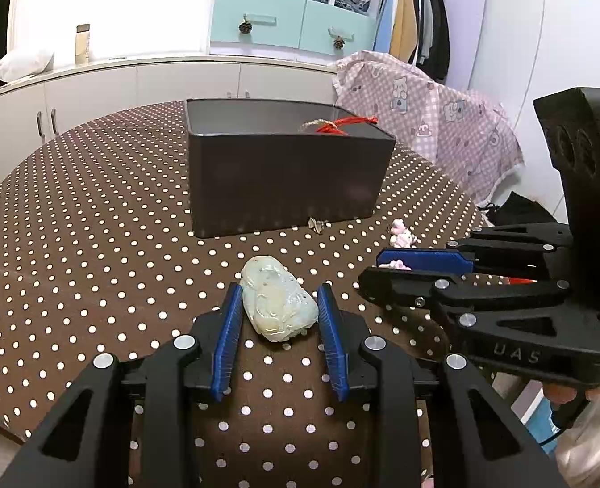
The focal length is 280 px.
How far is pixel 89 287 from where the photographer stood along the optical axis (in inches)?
4.51

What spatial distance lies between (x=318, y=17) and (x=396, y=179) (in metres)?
1.02

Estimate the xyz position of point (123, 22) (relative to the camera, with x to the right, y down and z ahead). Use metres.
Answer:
(-0.814, -1.025, 0.770)

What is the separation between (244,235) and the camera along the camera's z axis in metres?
0.17

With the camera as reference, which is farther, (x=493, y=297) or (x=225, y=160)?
(x=225, y=160)

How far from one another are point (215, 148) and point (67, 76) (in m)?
0.99

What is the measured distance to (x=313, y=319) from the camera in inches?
4.61

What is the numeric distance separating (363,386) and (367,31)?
134.6 centimetres

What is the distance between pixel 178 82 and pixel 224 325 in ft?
3.17

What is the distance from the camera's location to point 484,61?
0.96 meters

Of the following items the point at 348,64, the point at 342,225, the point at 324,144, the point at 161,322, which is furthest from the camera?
the point at 348,64

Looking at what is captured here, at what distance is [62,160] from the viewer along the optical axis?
20.5 cm

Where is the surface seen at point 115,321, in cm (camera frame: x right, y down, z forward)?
(-8.6, 3.9, 10.6)

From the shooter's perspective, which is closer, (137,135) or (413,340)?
(413,340)

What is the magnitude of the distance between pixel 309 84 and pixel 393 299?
1.05 meters

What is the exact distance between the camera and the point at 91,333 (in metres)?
0.10

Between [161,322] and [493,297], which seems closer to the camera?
[493,297]

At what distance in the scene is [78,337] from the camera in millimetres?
93

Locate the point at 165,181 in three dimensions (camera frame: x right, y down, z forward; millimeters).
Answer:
(-112, -51, 207)

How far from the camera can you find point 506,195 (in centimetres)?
106.7

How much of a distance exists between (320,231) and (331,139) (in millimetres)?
64

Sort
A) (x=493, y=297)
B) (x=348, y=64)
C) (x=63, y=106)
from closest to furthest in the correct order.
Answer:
1. (x=493, y=297)
2. (x=63, y=106)
3. (x=348, y=64)

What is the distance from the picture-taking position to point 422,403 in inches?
3.99
